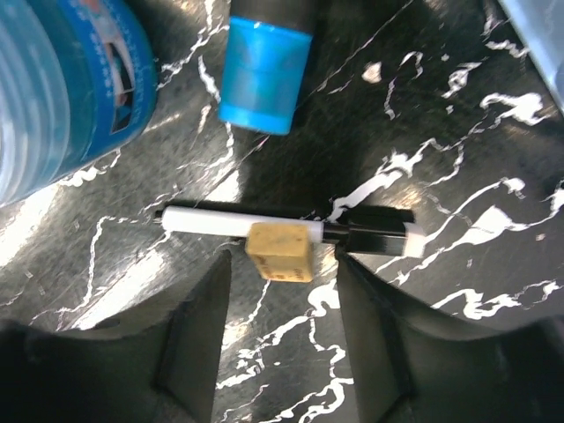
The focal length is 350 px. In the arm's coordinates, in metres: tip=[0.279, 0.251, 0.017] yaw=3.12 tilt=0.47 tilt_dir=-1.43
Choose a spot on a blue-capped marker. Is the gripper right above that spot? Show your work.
Blue-capped marker: at (270, 31)
Going straight down, the gripper lands at: (281, 260)
Offset right in the picture ≈ -0.001 m
Offset up in the picture ≈ 0.087 m
Picture right, in the arm's axes = (cos(yaw), sin(yaw)) = (cos(3.12), sin(3.12)) = (-1.000, 0.022)
Picture up, in the arm's axes = (-sin(yaw), cos(yaw)) = (-0.022, -1.000)
Move = offset right · picture right + offset up · picture up = -0.001 · (-1.000, 0.022) + 0.087 · (-0.022, -1.000) = (-0.001, -0.087) m
Target = tip + move = (0.279, 0.251) + (-0.001, -0.087) = (0.278, 0.164) m
Distance to move = √((-0.001)² + (-0.087)²) = 0.087 m
Lined up (within 0.02 m)? 0.087 ≥ 0.02, so no
